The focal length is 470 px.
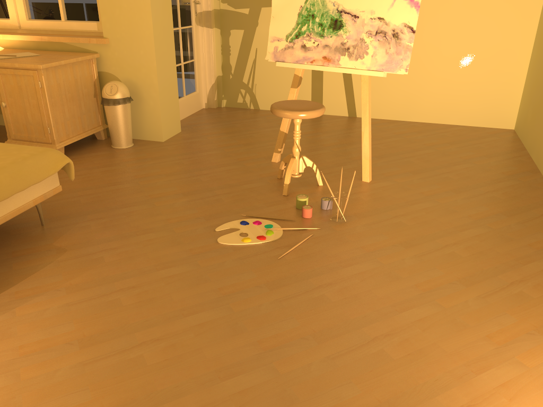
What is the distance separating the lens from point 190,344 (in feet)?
5.81

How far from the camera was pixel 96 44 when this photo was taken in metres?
3.89

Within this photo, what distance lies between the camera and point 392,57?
9.77 feet

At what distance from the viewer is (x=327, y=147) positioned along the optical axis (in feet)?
13.1

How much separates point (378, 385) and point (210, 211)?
5.06 ft

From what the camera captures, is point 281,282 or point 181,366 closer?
point 181,366

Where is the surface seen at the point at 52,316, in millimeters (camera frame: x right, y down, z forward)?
(-893, 461, 1916)

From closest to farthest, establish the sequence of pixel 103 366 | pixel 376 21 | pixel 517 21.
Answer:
pixel 103 366
pixel 376 21
pixel 517 21

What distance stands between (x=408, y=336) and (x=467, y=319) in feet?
0.95

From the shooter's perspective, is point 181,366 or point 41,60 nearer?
point 181,366

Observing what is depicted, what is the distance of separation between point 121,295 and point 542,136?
3226 millimetres

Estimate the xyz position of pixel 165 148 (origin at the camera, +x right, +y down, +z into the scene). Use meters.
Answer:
(-0.88, -0.46, 3.92)

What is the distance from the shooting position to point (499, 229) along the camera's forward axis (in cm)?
264

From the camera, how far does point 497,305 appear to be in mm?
2007

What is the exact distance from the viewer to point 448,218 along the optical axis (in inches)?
109

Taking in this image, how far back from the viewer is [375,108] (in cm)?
483

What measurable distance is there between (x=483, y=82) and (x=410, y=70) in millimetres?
676

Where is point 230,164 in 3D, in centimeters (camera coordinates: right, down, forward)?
(-31, -30, 357)

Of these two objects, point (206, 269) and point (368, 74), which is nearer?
point (206, 269)

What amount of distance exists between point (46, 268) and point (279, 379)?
1.30 metres

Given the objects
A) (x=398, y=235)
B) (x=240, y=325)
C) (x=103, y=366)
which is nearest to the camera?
(x=103, y=366)

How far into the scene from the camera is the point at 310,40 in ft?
10.6

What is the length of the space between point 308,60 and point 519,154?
6.43ft
